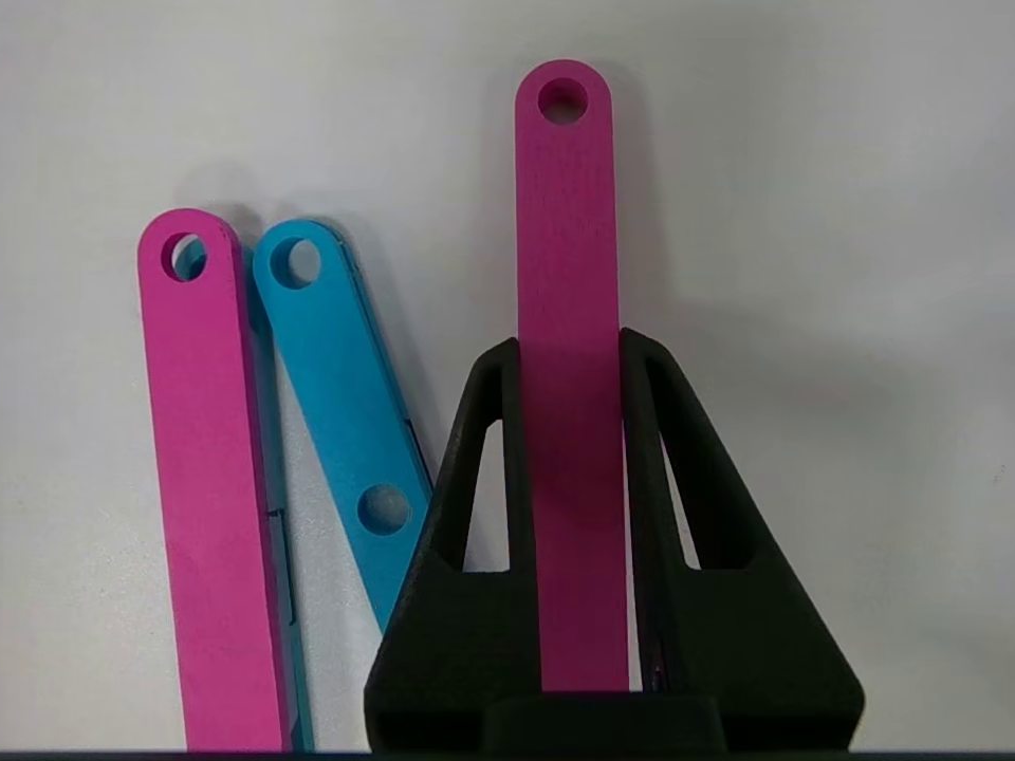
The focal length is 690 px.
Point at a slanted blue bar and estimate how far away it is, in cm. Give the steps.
Pixel: (330, 360)
Endpoints: (309, 434), (402, 403)
Size in pixels = √((402 − 309)² + (434 − 403)²) = 98 px
Physical size ≈ 1.9 cm
Distance from the camera = focal length × physical size ÷ size in pixels = 690 × 1.9 ÷ 98 = 13.4 cm
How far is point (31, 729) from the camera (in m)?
0.149
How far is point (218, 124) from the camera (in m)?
0.141
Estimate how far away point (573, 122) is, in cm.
13.1
